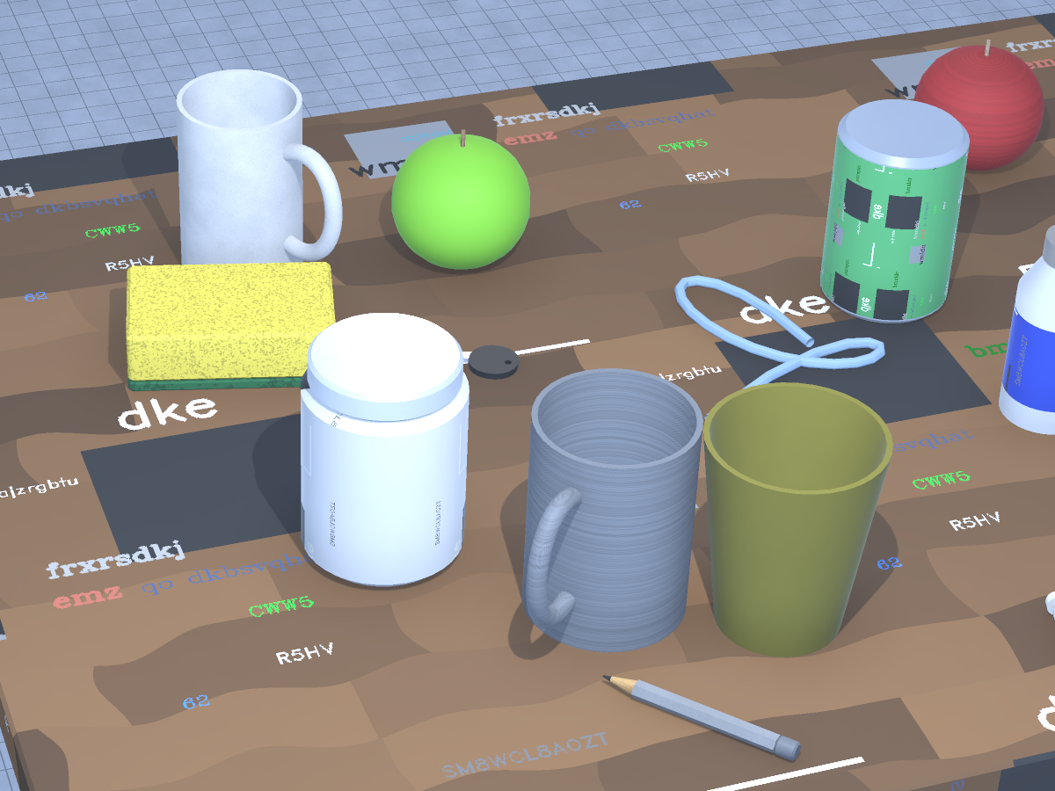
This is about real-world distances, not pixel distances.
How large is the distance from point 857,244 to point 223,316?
0.359m

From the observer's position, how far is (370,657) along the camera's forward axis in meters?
1.419

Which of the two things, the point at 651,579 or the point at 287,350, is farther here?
the point at 287,350

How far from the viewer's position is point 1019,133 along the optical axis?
1.783 meters

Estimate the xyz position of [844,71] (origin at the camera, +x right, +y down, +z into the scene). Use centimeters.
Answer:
(20.8, -21.3, 192.0)

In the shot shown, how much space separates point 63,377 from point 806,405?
42.6 centimetres

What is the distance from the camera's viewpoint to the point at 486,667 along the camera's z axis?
141.6cm

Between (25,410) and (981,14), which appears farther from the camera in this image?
(981,14)

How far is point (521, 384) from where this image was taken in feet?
5.291

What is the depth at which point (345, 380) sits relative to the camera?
4.608 ft

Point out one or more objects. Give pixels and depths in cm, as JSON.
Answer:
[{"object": "cup", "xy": [788, 533], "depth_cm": 137.5}, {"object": "sponge", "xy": [224, 323], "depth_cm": 158.6}]

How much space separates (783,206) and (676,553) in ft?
1.383

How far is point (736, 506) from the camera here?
137.9 cm

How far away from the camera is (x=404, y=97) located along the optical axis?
3.656m

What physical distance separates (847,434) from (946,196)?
25.5 centimetres

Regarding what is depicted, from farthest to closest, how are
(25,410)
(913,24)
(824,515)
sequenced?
(913,24), (25,410), (824,515)

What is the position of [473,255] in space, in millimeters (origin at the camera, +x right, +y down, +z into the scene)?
(-31, -80, 1673)

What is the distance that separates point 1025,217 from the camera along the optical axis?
1779mm
